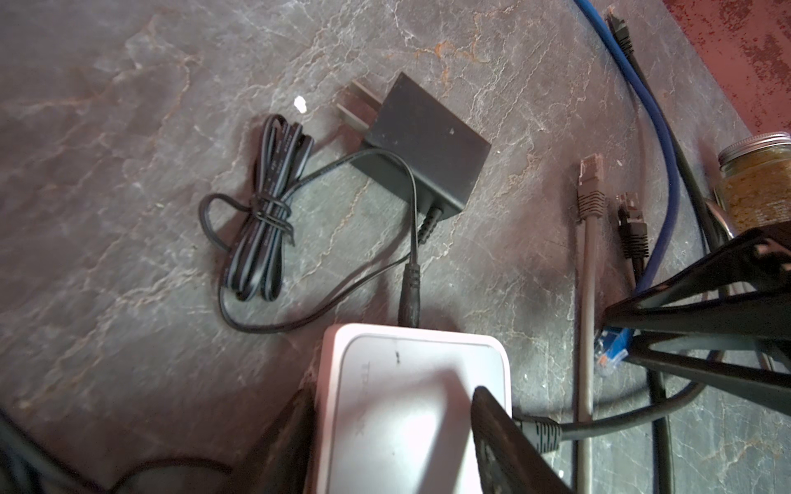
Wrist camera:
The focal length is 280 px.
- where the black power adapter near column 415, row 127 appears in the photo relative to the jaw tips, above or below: above
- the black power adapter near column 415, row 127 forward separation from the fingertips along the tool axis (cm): 5.8
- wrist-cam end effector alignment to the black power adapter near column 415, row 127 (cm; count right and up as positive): (+1.1, +7.7)
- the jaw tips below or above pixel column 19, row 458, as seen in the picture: above
